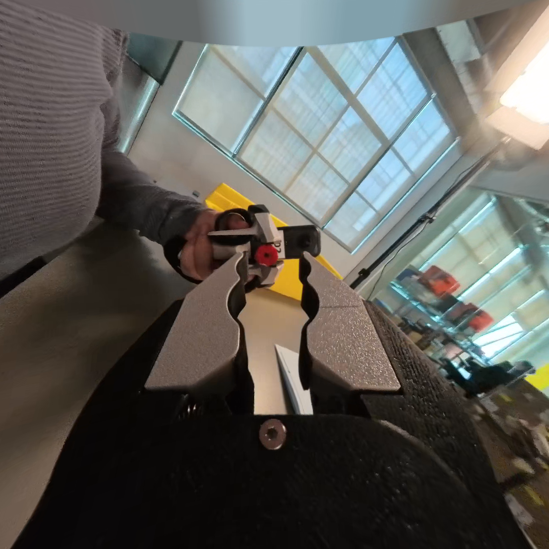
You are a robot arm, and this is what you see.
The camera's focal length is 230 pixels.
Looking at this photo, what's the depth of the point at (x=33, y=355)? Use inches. 6 in
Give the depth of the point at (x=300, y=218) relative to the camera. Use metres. 3.22 m
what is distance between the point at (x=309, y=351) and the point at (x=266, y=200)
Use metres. 3.06 m
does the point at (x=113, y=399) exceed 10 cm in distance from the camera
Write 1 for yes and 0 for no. 0
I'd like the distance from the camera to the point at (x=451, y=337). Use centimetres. 461 cm
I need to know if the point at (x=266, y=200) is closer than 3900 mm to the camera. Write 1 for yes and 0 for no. 1
